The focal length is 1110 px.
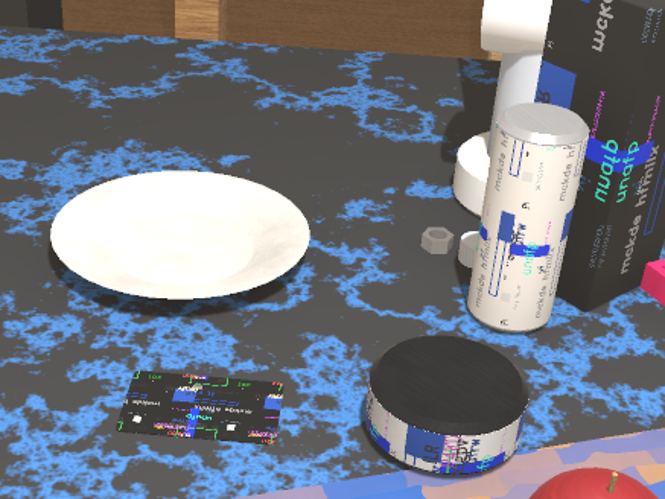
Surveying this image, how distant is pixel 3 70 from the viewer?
3.267ft

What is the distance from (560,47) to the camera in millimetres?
671

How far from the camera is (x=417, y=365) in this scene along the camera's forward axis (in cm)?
59.1

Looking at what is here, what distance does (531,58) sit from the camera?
76.4 cm

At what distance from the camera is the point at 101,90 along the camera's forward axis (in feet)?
3.189

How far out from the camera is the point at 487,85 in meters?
1.038

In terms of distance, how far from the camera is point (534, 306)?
2.222 ft

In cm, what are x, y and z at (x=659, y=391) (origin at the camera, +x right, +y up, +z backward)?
(19.2, -8.3, -64.7)

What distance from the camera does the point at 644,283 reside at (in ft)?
2.435

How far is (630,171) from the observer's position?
672mm

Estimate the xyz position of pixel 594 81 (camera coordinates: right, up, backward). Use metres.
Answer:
(0.153, 0.098, -0.659)

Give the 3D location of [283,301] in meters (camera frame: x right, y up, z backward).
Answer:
(-0.031, -0.033, -0.703)
